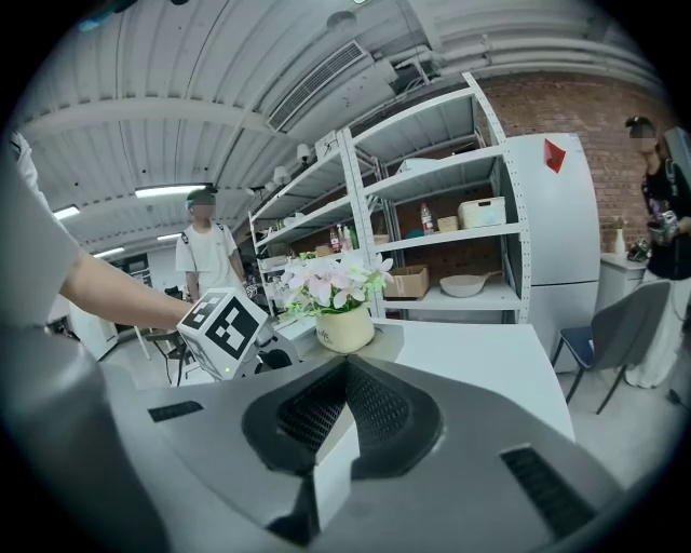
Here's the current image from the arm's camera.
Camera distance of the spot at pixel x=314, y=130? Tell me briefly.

Approximately 5.0 feet.

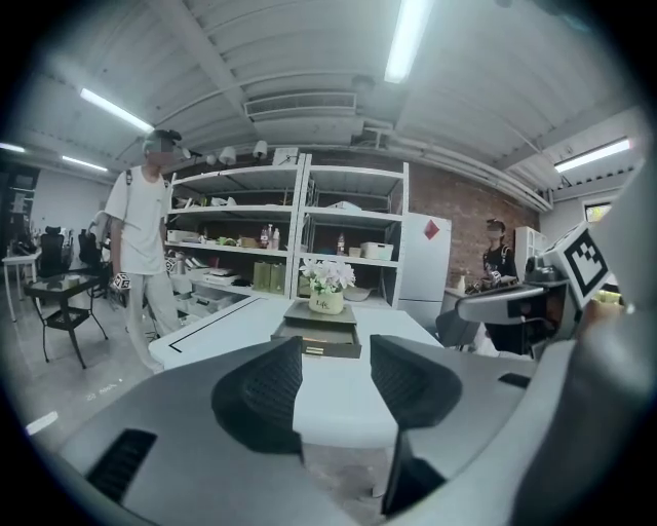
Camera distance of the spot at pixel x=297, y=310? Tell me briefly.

Approximately 1.7 feet.

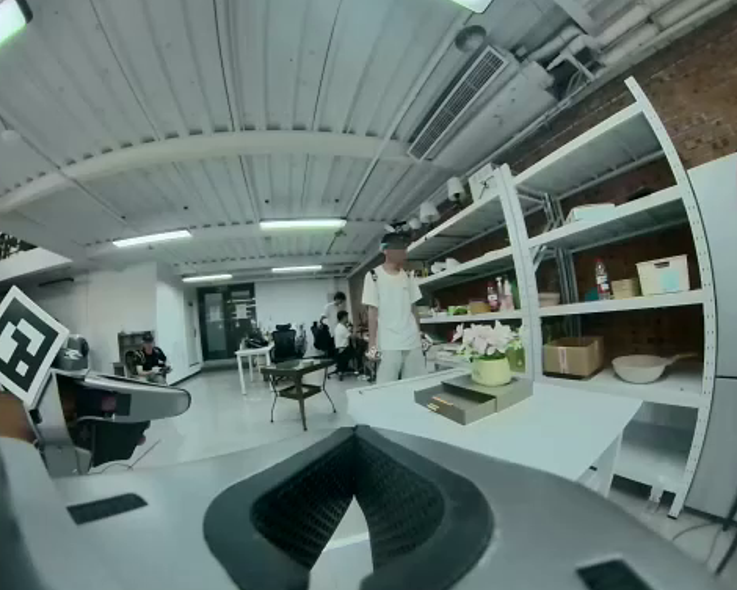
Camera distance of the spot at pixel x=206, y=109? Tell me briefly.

Approximately 4.7 feet.

